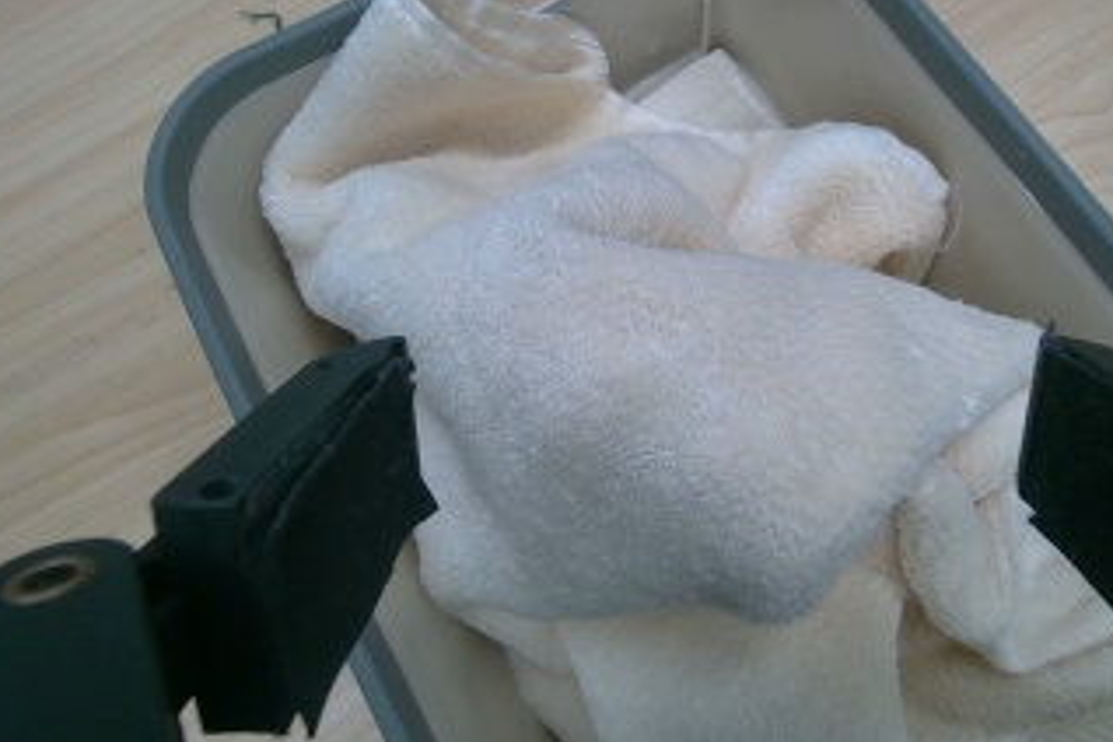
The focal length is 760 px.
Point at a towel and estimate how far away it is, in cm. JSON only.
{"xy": [750, 565], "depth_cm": 13.0}
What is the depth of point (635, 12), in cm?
25.3
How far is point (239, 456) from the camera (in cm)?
6.9
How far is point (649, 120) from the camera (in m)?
0.257
